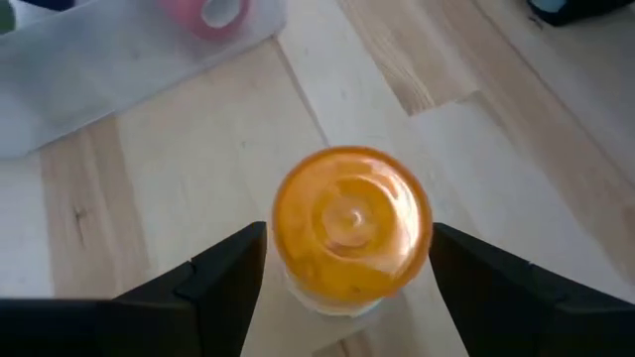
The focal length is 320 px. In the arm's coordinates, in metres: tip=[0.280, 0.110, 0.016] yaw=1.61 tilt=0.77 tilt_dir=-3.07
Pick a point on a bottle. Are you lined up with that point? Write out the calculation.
Bottle: pixel (349, 233)
Going straight down, the gripper lands at: (349, 234)
Error right in the picture ≈ 0.000 m
Error up in the picture ≈ -0.004 m
Picture right, in the arm's axes = (cos(yaw), sin(yaw)) = (cos(1.61), sin(1.61)) = (-0.039, 0.999)
Picture up, in the arm's axes = (-sin(yaw), cos(yaw)) = (-0.999, -0.039)
Move = error right × picture right + error up × picture up = 0.000 × (-0.039, 0.999) + (-0.004) × (-0.999, -0.039) = (0.004, 0.000) m
New position = tip + move = (0.280, 0.110) + (0.004, 0.000) = (0.284, 0.110) m
Distance to move = √(0.004² + 0.000²) = 0.004 m
Lined up (within 0.02 m)? 0.004 < 0.02, so yes
